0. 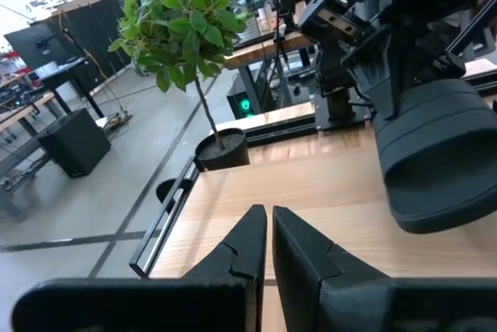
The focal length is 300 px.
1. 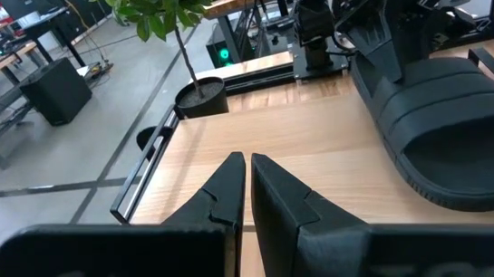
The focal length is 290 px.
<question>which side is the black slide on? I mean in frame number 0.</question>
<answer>right</answer>
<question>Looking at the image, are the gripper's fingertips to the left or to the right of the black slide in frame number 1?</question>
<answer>left</answer>
